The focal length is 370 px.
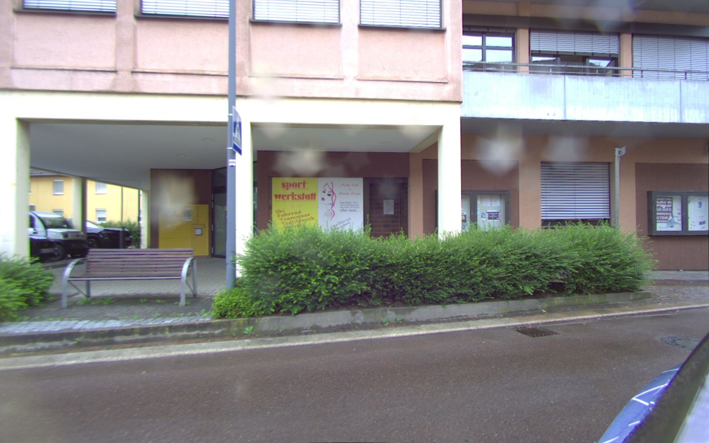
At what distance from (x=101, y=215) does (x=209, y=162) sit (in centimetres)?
3018

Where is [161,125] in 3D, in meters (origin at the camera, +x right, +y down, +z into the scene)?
(-3.65, -1.72, 7.12)

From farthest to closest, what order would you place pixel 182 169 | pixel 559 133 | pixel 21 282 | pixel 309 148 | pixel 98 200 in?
pixel 98 200, pixel 182 169, pixel 559 133, pixel 309 148, pixel 21 282

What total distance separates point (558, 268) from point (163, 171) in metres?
11.8

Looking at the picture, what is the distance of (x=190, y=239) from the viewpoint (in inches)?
486

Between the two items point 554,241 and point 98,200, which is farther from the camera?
point 98,200

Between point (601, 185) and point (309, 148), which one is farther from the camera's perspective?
point (601, 185)

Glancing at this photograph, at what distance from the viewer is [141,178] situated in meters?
15.0

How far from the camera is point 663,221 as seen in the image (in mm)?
10403

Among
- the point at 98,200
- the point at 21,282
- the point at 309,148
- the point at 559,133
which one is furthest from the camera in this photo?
the point at 98,200

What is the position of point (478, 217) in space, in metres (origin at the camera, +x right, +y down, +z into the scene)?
(3.46, 0.01, 9.83)

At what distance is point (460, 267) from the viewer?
579 cm

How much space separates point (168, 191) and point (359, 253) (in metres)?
9.40

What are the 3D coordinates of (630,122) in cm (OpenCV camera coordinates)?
(690, -225, 901)

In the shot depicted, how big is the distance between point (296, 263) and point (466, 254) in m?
2.68

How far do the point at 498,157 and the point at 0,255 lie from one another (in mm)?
10521

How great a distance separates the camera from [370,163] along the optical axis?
958 cm

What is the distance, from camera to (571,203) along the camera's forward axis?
33.5ft

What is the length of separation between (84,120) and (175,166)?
5.55 meters

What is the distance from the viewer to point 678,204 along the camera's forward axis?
34.3 feet

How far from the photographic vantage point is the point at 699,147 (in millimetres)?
10391

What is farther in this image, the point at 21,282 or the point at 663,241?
the point at 663,241

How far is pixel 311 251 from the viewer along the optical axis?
17.1 ft
